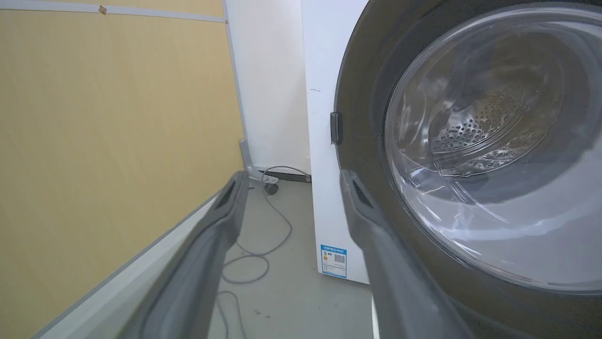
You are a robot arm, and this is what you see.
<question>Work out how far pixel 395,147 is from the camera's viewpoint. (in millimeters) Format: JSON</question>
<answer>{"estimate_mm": 447}</answer>
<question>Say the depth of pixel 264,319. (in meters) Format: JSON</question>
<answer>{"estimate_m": 0.59}</answer>
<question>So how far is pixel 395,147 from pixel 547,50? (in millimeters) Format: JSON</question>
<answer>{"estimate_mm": 258}</answer>
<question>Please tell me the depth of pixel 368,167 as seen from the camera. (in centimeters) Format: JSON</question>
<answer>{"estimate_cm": 44}</answer>
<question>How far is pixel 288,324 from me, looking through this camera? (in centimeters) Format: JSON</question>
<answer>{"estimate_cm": 58}</answer>
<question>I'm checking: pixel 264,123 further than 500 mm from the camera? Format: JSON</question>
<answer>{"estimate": true}</answer>
